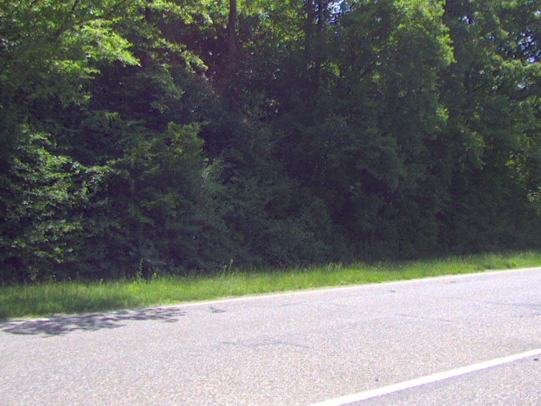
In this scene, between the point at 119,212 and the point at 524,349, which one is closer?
the point at 524,349

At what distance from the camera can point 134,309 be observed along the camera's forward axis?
28.6ft

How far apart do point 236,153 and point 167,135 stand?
3.33 metres

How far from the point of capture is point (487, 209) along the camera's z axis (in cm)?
2845

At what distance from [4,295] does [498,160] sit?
84.6ft

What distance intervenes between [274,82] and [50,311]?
19093mm

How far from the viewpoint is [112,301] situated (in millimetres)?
9391

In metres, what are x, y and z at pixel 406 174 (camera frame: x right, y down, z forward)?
(4.32, -0.89, 21.25)

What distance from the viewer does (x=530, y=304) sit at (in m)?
10.7

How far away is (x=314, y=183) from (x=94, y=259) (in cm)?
893

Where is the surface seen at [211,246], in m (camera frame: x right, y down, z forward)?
(-1.58, 1.12, 16.26)

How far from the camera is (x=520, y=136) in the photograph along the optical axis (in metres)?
27.3

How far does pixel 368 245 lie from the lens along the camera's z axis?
70.2ft

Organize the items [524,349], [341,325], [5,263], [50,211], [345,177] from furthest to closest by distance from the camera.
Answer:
[345,177] → [50,211] → [5,263] → [341,325] → [524,349]

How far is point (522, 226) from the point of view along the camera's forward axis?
29352mm

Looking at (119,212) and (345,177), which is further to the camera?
(345,177)

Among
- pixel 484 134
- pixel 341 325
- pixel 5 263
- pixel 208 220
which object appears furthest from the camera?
pixel 484 134

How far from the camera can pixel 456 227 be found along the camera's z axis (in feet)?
85.0

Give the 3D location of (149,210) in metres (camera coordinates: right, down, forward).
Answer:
(-3.09, 0.17, 15.39)

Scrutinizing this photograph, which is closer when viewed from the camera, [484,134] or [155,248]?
[155,248]

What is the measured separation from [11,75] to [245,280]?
19.5 ft

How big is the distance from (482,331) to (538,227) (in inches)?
934

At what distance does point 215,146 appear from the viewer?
66.9ft
